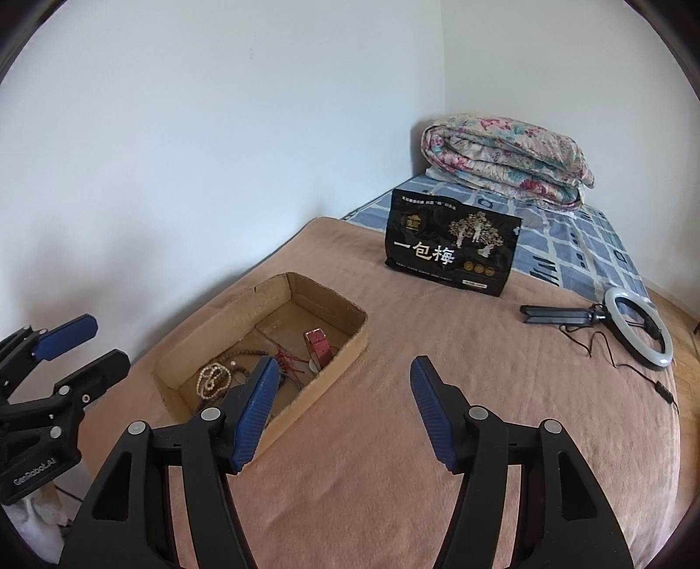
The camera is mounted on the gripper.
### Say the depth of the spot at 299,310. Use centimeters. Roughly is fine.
42cm

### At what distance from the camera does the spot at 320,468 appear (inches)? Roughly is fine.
10in

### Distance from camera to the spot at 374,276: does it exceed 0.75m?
No

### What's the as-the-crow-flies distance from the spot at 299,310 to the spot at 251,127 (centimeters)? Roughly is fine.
36cm

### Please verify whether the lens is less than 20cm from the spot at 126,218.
No

